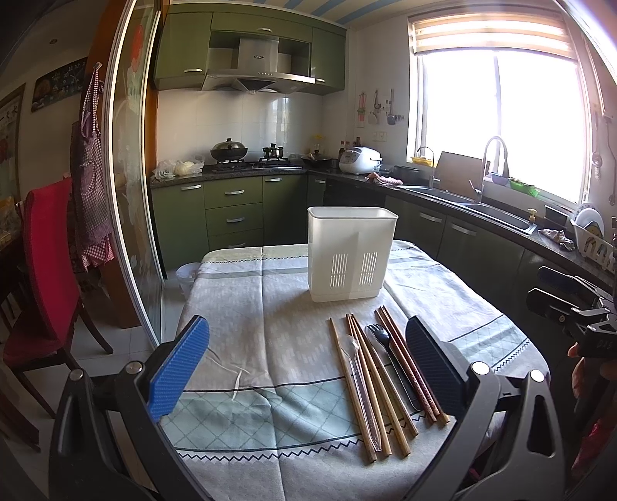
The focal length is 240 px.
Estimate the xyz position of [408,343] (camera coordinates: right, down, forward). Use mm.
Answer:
(50, 45, 102)

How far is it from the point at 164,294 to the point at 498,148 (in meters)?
2.506

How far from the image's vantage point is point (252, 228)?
6.241 feet

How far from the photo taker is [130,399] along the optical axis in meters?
0.047

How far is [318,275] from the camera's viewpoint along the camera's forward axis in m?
0.389

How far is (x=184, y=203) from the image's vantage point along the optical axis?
1.546 m

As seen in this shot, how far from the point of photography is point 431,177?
1358mm

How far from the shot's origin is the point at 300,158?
7.378 ft

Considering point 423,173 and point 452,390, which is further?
point 423,173

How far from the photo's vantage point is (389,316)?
37.5 centimetres

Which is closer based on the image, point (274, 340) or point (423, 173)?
point (274, 340)

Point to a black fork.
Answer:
(380,339)

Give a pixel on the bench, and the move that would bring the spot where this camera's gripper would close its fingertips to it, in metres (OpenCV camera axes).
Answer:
[247,308], offset (-0.100, 0.061, 0.257)

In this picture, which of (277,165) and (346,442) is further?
(277,165)

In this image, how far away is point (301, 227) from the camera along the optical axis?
2123 mm

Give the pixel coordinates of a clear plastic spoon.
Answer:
[357, 370]

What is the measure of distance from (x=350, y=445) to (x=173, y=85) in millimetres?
2359

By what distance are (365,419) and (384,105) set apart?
214.2cm

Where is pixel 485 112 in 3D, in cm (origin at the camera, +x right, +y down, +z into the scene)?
(120.2, -93.9, 103.8)

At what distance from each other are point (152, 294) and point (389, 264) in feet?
4.063
